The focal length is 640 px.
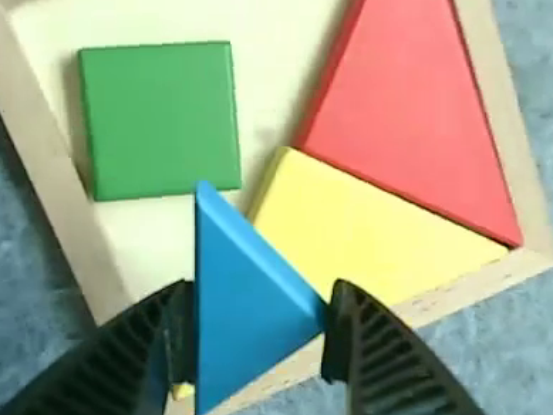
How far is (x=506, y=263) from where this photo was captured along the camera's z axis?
174mm

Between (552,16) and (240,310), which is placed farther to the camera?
(552,16)

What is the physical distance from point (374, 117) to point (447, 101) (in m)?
0.02

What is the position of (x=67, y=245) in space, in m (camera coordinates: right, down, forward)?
(-0.048, 0.009, 0.145)

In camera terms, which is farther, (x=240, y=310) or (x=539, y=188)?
(x=539, y=188)

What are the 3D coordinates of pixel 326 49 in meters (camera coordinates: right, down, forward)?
(0.012, -0.039, 0.159)

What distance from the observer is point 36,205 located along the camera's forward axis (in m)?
0.15

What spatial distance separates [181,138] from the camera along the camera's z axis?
0.14 metres

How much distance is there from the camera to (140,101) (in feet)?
0.47

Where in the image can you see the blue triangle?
[243,314]

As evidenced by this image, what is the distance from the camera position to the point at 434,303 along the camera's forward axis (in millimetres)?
171

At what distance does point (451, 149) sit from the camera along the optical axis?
0.537 feet

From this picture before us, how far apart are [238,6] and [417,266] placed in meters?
0.08

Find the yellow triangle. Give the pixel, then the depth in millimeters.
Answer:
[373,239], 162 millimeters

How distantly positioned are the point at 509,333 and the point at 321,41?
0.10 metres

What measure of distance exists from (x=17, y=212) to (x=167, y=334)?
0.199 ft

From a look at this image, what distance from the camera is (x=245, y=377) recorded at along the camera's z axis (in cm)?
11.8

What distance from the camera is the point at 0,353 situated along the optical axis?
6.02 inches

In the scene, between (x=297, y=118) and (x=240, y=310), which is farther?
(x=297, y=118)
